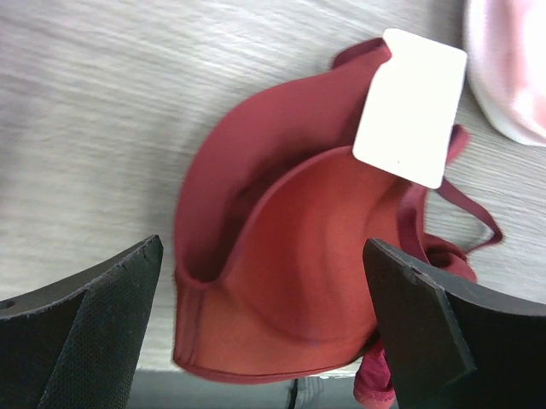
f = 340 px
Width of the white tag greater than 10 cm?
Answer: No.
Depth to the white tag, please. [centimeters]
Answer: ~16.6 cm.
